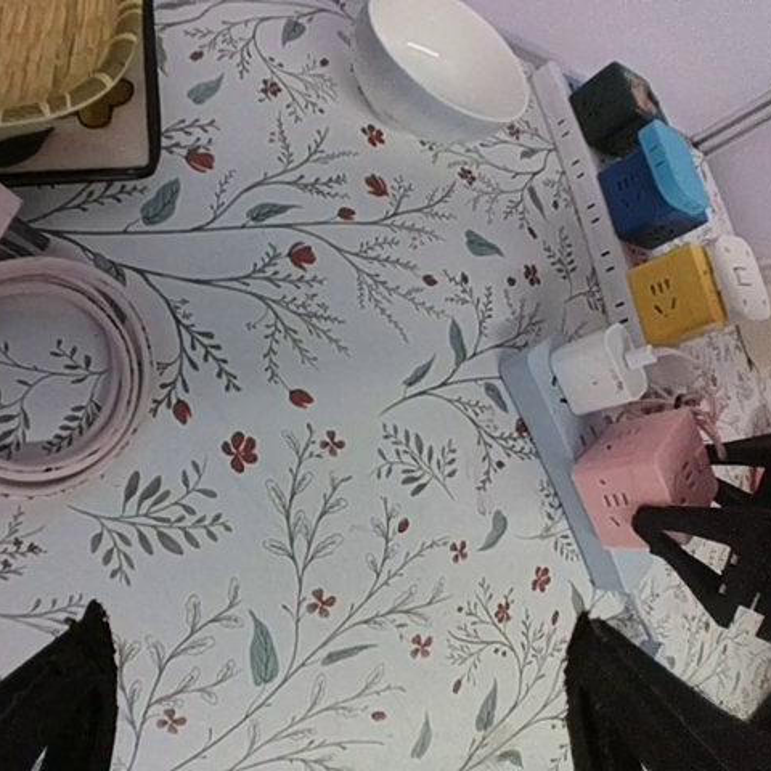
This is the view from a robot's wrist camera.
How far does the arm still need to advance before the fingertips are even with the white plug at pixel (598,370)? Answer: approximately 197 mm
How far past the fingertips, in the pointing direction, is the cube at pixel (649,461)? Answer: approximately 141 mm
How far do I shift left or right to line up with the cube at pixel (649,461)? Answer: right 156 mm
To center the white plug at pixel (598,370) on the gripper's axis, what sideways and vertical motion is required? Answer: right 144 mm / down 31 mm
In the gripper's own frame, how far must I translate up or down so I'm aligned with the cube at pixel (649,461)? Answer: down 56 mm
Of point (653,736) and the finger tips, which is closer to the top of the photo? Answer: the finger tips
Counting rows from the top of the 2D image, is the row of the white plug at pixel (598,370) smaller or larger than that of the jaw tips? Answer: smaller
